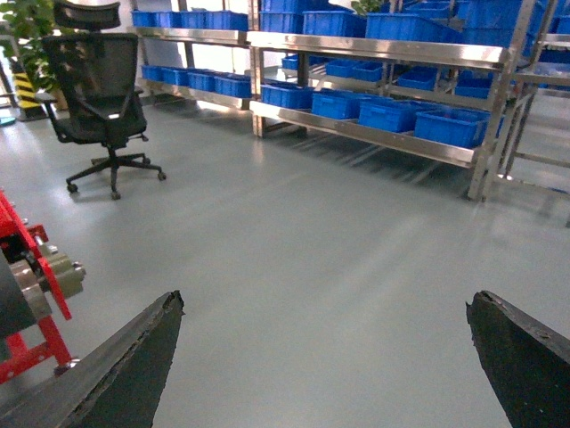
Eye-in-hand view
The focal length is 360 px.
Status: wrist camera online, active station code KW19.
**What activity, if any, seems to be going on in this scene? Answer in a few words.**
No clear task; grippers are empty

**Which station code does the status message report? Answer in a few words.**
KW19

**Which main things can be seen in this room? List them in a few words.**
Office chair, shelves, blue bins, red frame, plants, gripper fingers

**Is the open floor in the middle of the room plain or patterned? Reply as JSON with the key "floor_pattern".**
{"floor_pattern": "plain"}

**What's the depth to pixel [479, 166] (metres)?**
2.20 meters

